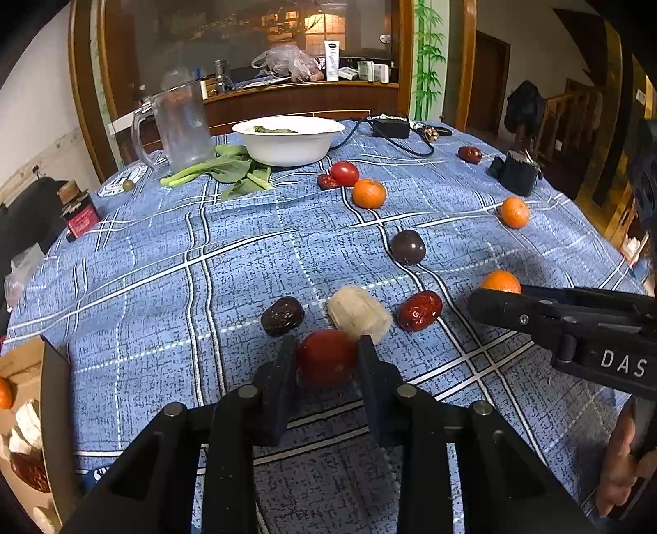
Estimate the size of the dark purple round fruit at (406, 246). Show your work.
Physical span ≈ 2.7 cm
Opposite edges: (399, 232), (415, 264)
Span in pixels = √((415 - 399)² + (264 - 232)²) = 36 px
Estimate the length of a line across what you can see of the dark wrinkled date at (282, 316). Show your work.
Physical span ≈ 2.7 cm
Opposite edges: (262, 328), (301, 305)
Span in pixels = √((301 - 262)² + (328 - 305)²) = 45 px
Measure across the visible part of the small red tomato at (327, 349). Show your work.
Physical span ≈ 2.9 cm
Opposite edges: (327, 328), (327, 386)
Span in pixels = 386 - 328 = 58 px
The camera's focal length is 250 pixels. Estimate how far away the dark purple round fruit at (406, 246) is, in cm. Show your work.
Depth = focal length · physical span / span in pixels = 250 · 2.7 / 36 = 18.8 cm
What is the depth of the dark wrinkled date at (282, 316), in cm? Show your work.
Depth = focal length · physical span / span in pixels = 250 · 2.7 / 45 = 15.0 cm
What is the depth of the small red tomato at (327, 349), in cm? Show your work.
Depth = focal length · physical span / span in pixels = 250 · 2.9 / 58 = 12.5 cm
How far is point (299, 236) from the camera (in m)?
0.206
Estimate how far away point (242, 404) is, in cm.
7.1
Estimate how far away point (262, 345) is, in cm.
14.4
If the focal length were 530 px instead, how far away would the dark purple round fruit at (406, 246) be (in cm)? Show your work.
Depth = focal length · physical span / span in pixels = 530 · 2.7 / 36 = 39.8 cm
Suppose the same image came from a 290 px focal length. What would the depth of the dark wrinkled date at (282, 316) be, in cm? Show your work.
Depth = focal length · physical span / span in pixels = 290 · 2.7 / 45 = 17.4 cm
